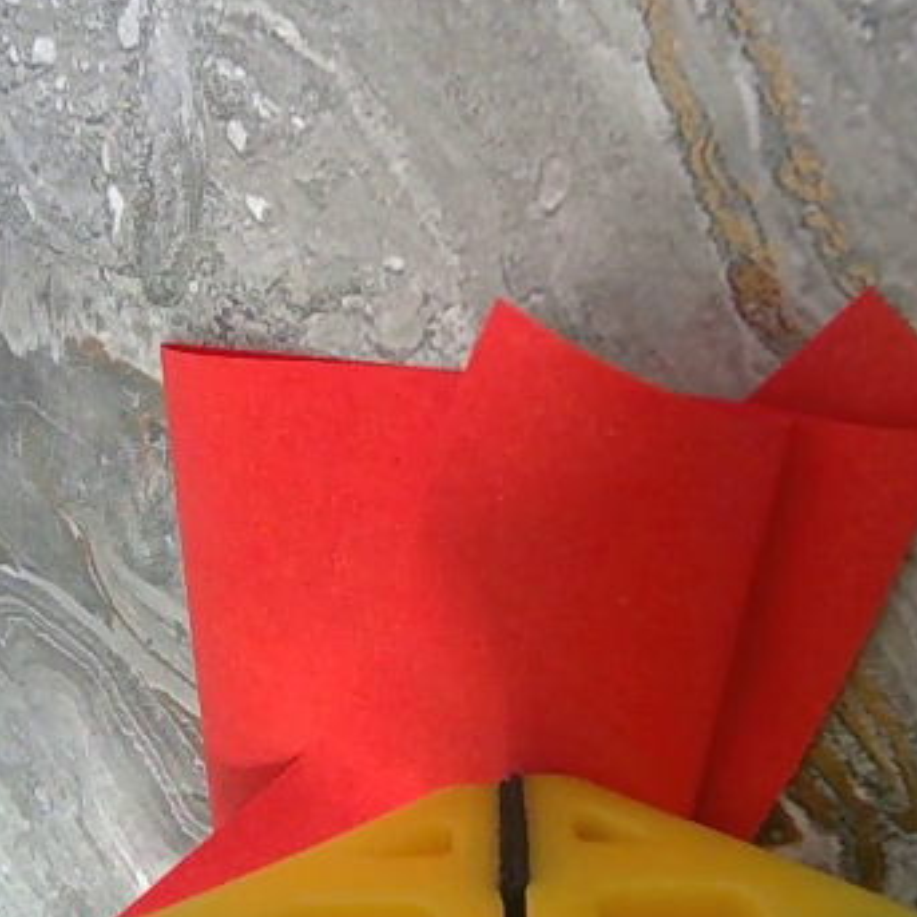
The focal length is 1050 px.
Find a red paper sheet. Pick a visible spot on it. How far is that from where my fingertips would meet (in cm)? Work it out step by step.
Where the fingertips would meet: pixel (518, 832), depth: about 9.3 cm
Red paper sheet: pixel (541, 562), depth: about 8.5 cm
Forward = object depth - fingertip depth = 8.5 - 9.3 = -0.8 cm
Right of the fingertips: about 0.2 cm
Down from the fingertips: about -2.5 cm
Total distance = sqrt(forward^2 + right^2 + down^2) = sqrt((-0.8)^2 + 0.2^2 + (-2.5)^2) = 2.6 cm
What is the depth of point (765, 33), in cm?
6.8
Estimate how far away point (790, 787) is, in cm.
7.9
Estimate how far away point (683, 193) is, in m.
0.07
